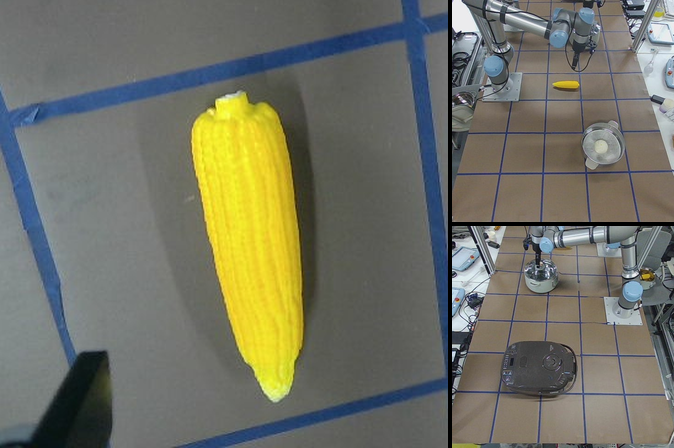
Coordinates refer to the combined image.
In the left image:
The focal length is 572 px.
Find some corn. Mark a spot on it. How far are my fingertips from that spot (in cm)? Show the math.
Where the fingertips would meet: at (279, 360), depth ≈ 16.0 cm
Corn: at (247, 250), depth ≈ 29.9 cm
Ahead = object depth − fingertip depth = 29.9 − 16.0 = 13.9 cm
Right of the fingertips ≈ -0.6 cm
Down from the fingertips ≈ -0.8 cm
Total distance = √(ahead² + right² + down²) = √(13.9² + (-0.6)² + (-0.8)²) = 13.9 cm
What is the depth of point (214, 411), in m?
0.37
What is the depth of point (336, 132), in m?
0.34
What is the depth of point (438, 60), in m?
0.33
